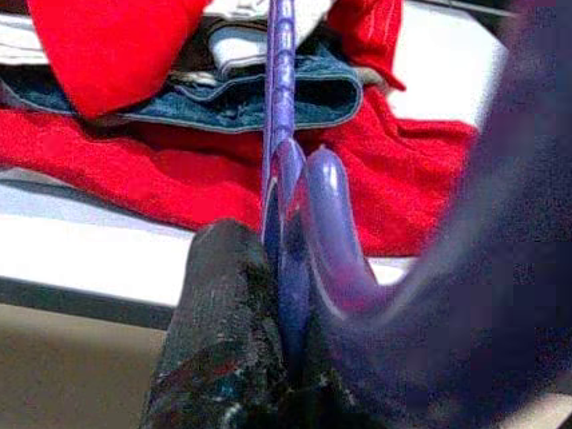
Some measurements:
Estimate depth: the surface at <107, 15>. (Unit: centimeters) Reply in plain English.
The distance between the lens and the surface at <107, 15> is 25.6 cm.
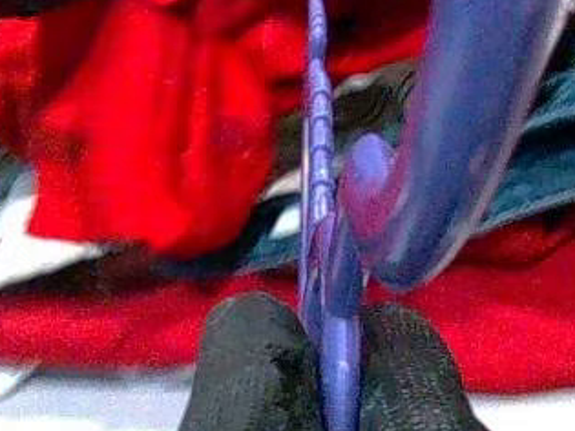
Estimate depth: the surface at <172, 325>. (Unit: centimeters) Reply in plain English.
The distance between the lens and the surface at <172, 325> is 25.7 cm.
